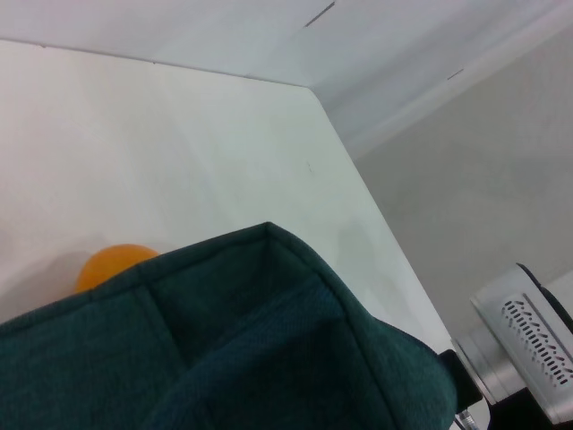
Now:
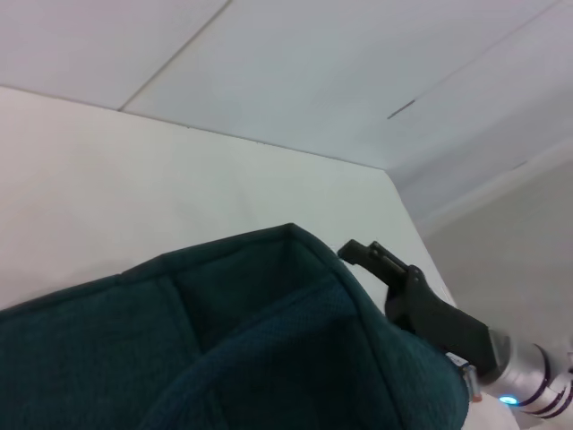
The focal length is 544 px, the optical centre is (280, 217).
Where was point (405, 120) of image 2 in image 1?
[324, 29]
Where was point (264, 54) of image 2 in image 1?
out of view
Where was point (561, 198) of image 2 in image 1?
[492, 112]
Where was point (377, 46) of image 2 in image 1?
out of view
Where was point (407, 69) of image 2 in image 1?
out of view
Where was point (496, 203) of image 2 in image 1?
[428, 120]
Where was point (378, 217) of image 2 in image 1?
[300, 142]
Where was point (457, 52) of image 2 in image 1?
out of view
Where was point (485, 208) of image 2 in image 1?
[417, 125]
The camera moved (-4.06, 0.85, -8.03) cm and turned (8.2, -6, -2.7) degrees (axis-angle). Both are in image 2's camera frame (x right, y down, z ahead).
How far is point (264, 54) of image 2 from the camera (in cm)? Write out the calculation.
Same point in image 1: out of view, so can't triangulate
Estimated depth ≈ 49.3 cm
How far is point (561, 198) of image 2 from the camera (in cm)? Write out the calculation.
Same point in image 1: (492, 112)
Lens distortion: small
Corrected for the turn = (492, 112) rotated by (-8.2, 6, 2.7) degrees = (560, 200)
Parallax in y = 200 - 198 = 2 px, too small to triangulate
Estimated depth ≈ 142.7 cm
